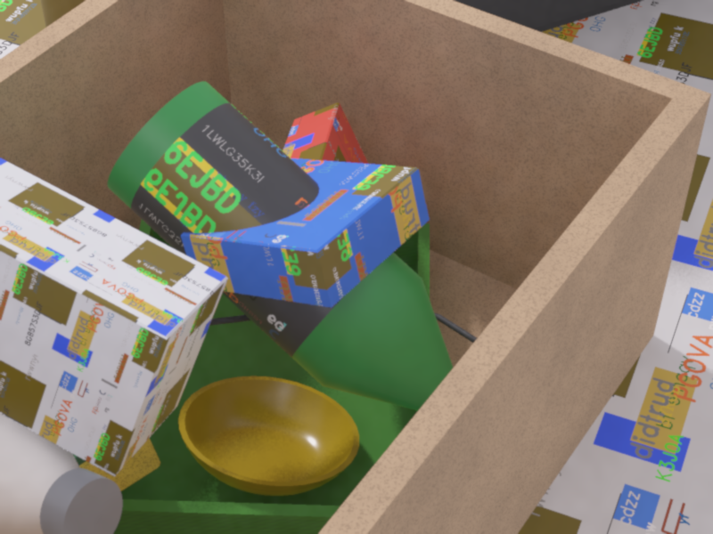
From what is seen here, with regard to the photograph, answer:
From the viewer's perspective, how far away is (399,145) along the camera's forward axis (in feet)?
2.437

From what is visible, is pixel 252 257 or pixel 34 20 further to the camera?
pixel 34 20

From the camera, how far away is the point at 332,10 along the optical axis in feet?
2.324

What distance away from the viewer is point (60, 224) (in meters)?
0.509

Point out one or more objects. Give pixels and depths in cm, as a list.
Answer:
- bottle (259, 185): 57.6 cm

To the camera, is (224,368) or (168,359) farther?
(224,368)

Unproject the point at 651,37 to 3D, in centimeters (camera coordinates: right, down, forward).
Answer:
(21.3, -16.6, 94.5)

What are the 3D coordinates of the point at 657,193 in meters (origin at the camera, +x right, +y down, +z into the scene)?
(0.140, -0.034, 0.606)

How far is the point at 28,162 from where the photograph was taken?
2.182 feet

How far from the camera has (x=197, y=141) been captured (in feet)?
1.890

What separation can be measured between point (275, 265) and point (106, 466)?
0.113 metres

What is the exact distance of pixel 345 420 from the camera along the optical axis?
665 millimetres

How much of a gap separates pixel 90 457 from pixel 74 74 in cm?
24.1

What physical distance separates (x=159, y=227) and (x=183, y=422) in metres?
0.105

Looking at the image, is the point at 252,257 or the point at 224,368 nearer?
the point at 252,257

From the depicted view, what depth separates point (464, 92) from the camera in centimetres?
68.9

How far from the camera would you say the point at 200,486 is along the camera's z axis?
25.83 inches

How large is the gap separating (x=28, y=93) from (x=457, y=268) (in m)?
0.270
